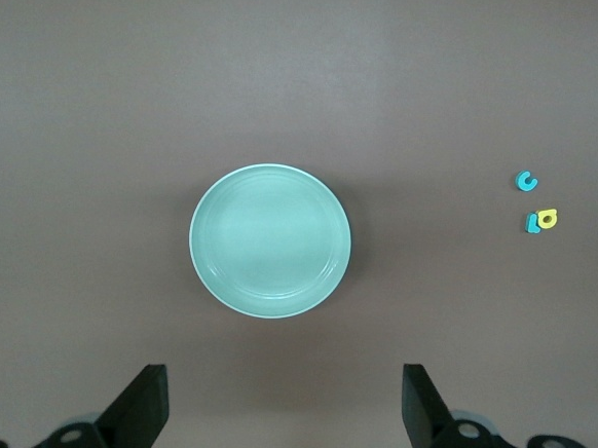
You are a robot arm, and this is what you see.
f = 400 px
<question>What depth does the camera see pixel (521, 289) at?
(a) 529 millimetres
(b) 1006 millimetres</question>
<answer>a</answer>
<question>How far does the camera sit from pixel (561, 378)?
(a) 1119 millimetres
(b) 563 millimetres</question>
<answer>b</answer>
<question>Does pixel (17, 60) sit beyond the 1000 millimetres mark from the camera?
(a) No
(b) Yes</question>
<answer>a</answer>
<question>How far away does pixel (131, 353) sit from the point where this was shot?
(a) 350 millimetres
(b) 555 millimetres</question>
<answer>b</answer>
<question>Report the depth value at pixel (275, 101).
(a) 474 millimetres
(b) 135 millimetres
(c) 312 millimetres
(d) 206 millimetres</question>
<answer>a</answer>
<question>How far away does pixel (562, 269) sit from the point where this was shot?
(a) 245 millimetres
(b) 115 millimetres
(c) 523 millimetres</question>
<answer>c</answer>
